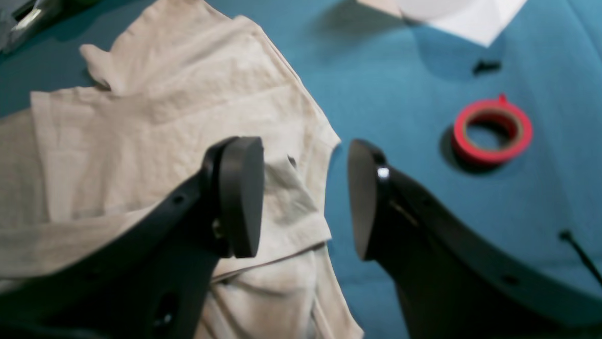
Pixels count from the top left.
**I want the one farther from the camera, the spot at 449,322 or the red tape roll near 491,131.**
The red tape roll near 491,131

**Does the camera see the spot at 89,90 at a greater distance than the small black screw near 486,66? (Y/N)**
Y

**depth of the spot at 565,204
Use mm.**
190 millimeters

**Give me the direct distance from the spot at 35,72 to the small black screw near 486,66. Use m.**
0.548 meters

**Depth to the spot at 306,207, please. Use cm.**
22.3 centimeters

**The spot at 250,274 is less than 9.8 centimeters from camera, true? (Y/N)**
N

